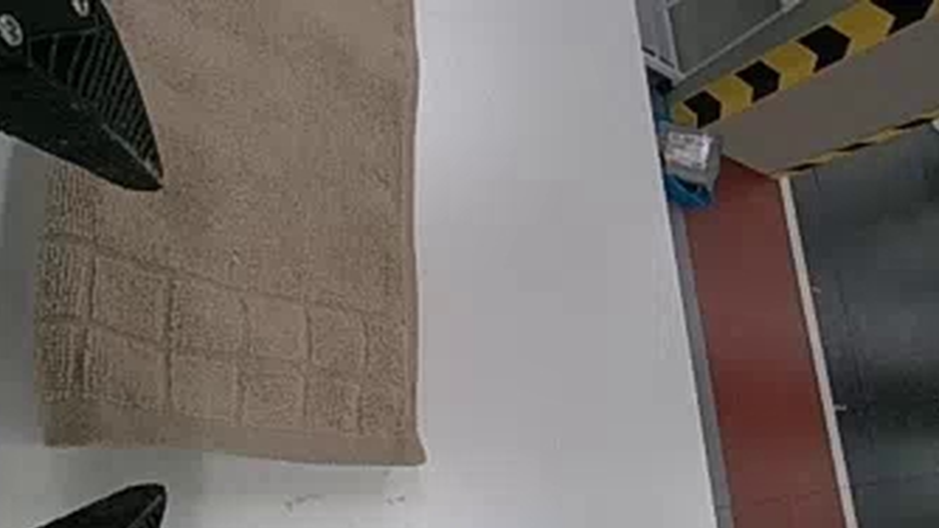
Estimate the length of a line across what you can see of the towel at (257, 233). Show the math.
True size ≈ 16.9 cm
Endpoints: (46, 233), (411, 233)
Size in pixels = 411 − 46 = 365 px
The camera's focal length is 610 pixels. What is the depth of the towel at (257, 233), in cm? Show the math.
Distance = focal length × true size / size in pixels = 610 × 16.9 / 365 = 28.2 cm
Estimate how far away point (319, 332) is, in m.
0.283
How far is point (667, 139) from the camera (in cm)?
202.5
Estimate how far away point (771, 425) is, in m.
2.233
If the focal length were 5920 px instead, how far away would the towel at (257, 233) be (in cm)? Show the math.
Distance = focal length × true size / size in pixels = 5920 × 16.9 / 365 = 274.1 cm
